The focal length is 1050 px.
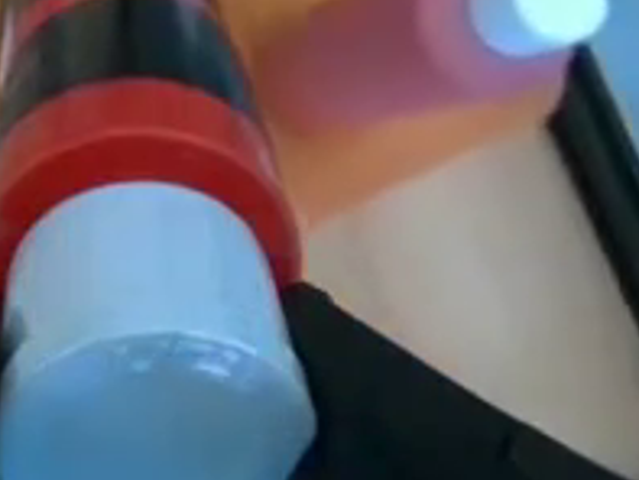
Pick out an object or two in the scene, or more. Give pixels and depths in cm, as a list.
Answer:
- red bottle (124, 111): 10.3 cm

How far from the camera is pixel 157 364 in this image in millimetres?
84

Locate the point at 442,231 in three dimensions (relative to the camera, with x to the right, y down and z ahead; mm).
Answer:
(48, -4, 462)

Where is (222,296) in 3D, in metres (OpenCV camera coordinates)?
(-0.008, 0.005, 0.090)

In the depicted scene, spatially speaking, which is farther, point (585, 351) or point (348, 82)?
point (585, 351)

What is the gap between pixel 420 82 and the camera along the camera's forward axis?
322 mm

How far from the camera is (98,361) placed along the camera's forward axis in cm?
8.3

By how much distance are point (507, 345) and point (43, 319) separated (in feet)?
1.314

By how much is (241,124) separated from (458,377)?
36.7cm

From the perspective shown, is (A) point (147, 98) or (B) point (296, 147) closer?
(A) point (147, 98)

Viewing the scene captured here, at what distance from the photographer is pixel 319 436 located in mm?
90

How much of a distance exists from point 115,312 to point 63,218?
0.015 metres

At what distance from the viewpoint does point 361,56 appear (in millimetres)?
345

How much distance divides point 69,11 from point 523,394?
0.383 metres

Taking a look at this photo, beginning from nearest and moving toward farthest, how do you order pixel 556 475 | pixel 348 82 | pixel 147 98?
pixel 556 475
pixel 147 98
pixel 348 82

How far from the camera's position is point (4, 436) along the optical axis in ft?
0.280

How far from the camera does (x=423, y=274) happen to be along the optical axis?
45.9 centimetres

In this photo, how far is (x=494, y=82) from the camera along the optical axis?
309 millimetres
